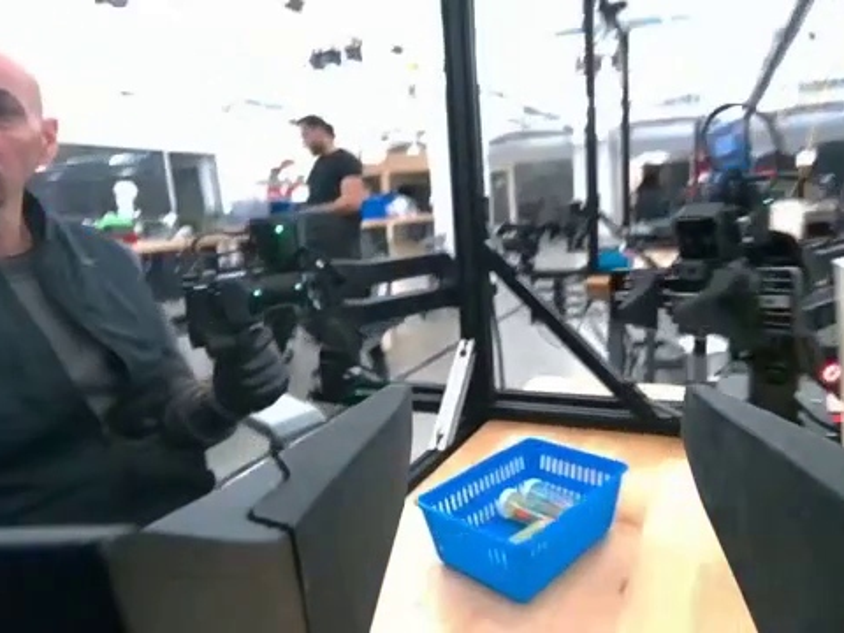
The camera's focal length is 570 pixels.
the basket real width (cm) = 17
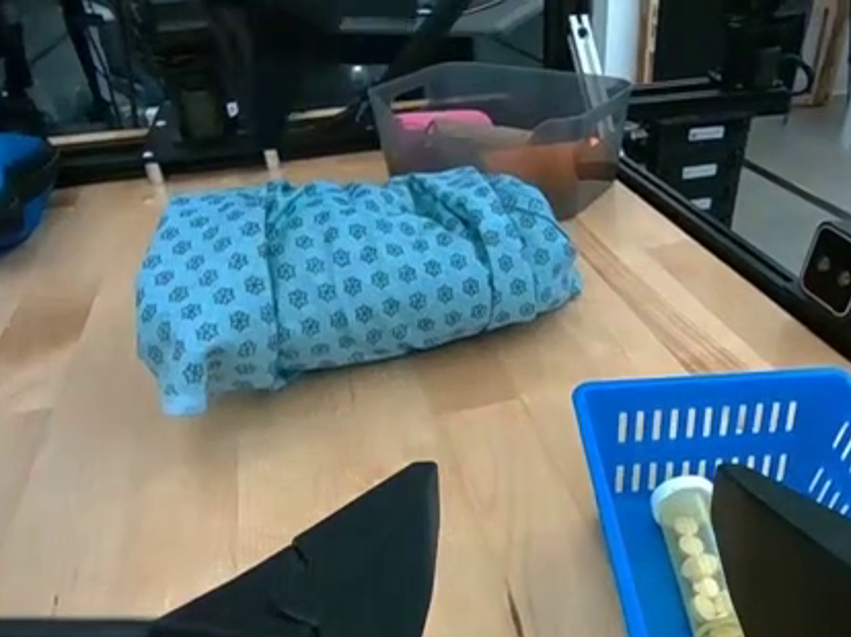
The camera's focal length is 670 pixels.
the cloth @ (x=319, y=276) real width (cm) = 11
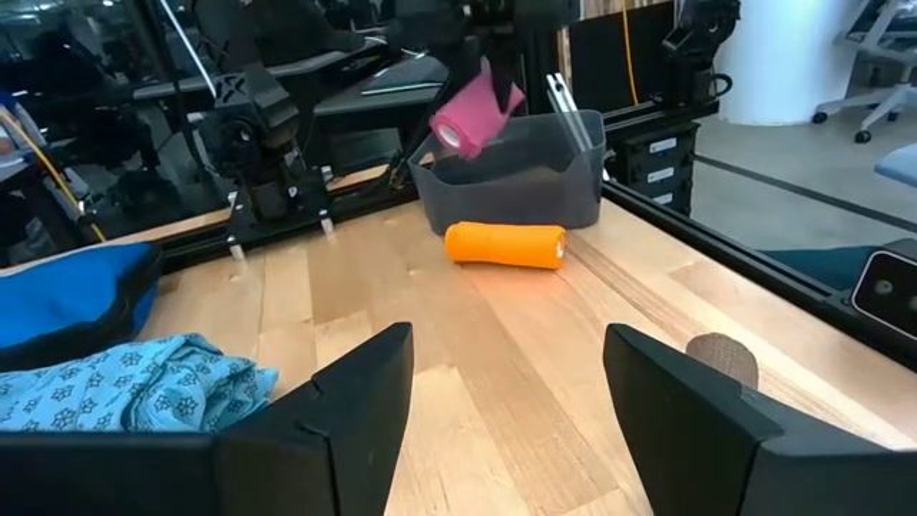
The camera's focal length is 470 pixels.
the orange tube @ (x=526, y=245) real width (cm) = 4
